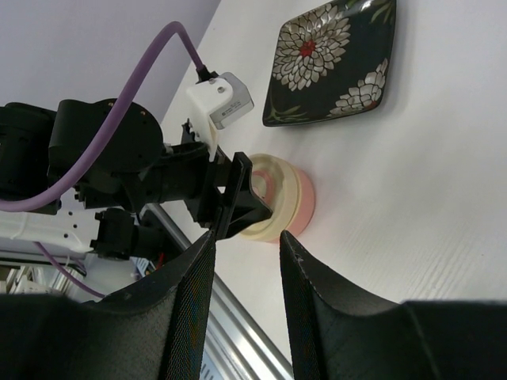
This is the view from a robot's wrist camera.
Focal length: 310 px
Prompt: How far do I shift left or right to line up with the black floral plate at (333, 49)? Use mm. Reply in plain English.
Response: Estimate: 123 millimeters right.

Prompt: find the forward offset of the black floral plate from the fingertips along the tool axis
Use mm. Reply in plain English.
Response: Around 370 millimeters to go.

